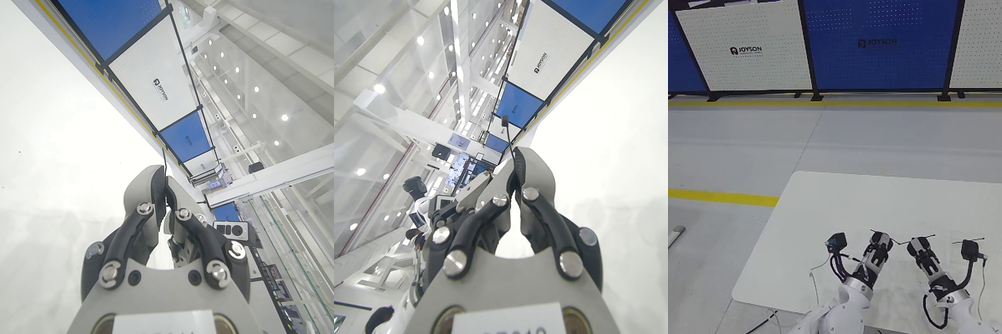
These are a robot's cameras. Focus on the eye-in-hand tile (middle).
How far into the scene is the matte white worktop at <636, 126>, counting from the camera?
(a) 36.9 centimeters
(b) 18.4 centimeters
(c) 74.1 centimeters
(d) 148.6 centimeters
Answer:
(b) 18.4 centimeters
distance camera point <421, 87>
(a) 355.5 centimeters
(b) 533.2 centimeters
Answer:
(b) 533.2 centimeters
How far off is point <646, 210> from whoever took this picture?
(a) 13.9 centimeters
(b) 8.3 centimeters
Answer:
(a) 13.9 centimeters
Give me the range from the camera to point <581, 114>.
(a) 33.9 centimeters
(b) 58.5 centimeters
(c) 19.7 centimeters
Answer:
(a) 33.9 centimeters
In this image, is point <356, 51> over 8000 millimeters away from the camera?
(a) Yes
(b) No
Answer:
(b) No
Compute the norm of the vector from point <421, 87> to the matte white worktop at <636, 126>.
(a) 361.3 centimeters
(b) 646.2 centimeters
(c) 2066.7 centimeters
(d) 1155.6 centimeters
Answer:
(b) 646.2 centimeters
